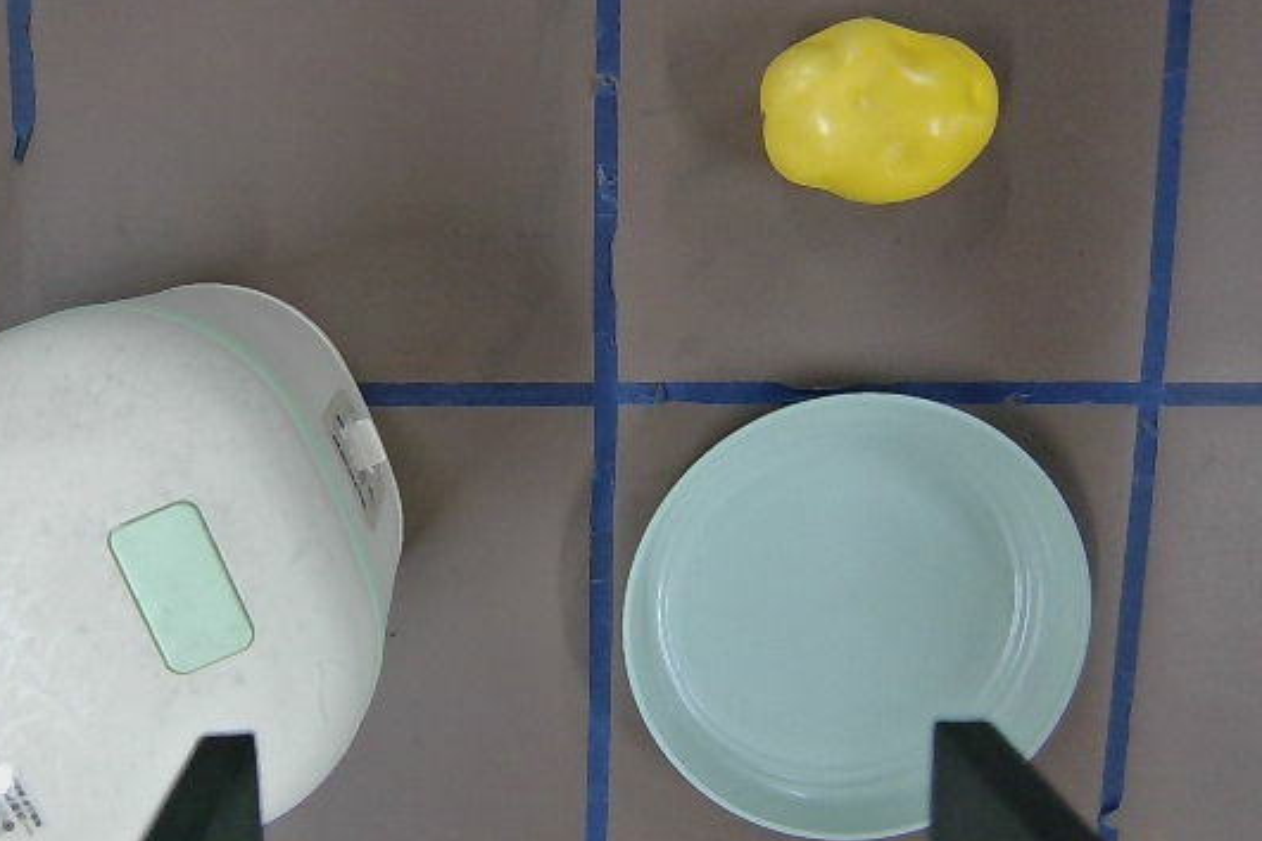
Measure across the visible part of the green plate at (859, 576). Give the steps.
True span ≈ 20.4 cm
Edges: (658, 743), (1049, 482)
Apparent span = √((1049 - 658)² + (743 - 482)²) = 470 px
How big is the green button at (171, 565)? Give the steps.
True span ≈ 4.5 cm
Edges: (148, 513), (215, 660)
Apparent span = √((215 - 148)² + (660 - 513)²) = 162 px
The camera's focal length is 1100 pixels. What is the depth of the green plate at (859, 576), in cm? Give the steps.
Distance = focal length × true span / apparent span = 1100 × 20.4 / 470 = 47.7 cm
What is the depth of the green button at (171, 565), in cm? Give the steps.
Distance = focal length × true span / apparent span = 1100 × 4.5 / 162 = 30.6 cm
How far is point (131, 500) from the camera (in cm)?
29.5
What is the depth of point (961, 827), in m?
0.138
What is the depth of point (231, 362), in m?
0.311
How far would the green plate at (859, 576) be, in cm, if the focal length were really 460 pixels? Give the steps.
Distance = focal length × true span / apparent span = 460 × 20.4 / 470 = 20.0 cm
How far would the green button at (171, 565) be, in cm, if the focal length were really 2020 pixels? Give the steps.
Distance = focal length × true span / apparent span = 2020 × 4.5 / 162 = 56.1 cm
